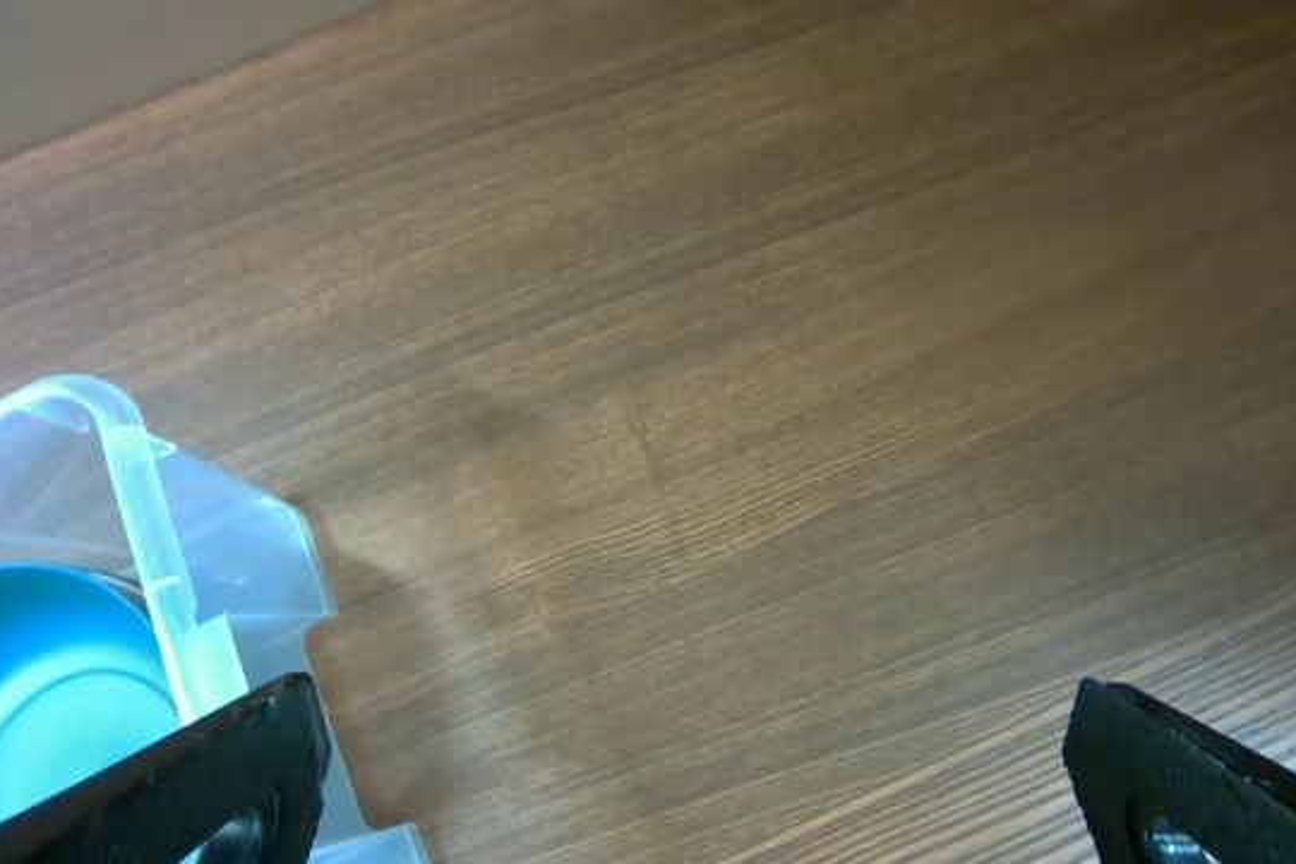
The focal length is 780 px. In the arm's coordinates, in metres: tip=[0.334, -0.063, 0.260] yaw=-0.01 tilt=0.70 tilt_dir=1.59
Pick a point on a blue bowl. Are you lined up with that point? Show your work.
Blue bowl: pixel (63, 697)
Where the gripper would land, going straight down: (733, 664)
Offset right in the image ≈ -0.294 m
Offset up in the image ≈ -0.016 m
Image right, in the arm's axes = (cos(yaw), sin(yaw)) = (cos(-0.01), sin(-0.01)) = (1.000, -0.010)
Image up, in the arm's axes = (-sin(yaw), cos(yaw)) = (0.010, 1.000)
Move = offset right × image right + offset up × image up = -0.294 × (1.000, -0.010) + (-0.016) × (0.010, 1.000) = (-0.294, -0.013) m
New position = tip + move = (0.334, -0.063) + (-0.294, -0.013) = (0.040, -0.076) m
Length of the move = √((-0.294)² + (-0.013)²) = 0.294 m
Lined up (within 0.02 m)? 0.294 ≥ 0.02, so no
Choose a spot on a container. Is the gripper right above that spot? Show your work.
Container: pixel (85, 495)
Where the gripper would land, going straight down: (733, 664)
Offset right in the image ≈ -0.262 m
Offset up in the image ≈ 0.064 m
Image right, in the arm's axes = (cos(yaw), sin(yaw)) = (cos(-0.01), sin(-0.01)) = (1.000, -0.010)
Image up, in the arm's axes = (-sin(yaw), cos(yaw)) = (0.010, 1.000)
Move = offset right × image right + offset up × image up = -0.262 × (1.000, -0.010) + 0.064 × (0.010, 1.000) = (-0.261, 0.067) m
New position = tip + move = (0.334, -0.063) + (-0.261, 0.067) = (0.073, 0.004) m
Length of the move = √((-0.261)² + 0.067²) = 0.269 m
Lined up (within 0.02 m)? 0.269 ≥ 0.02, so no
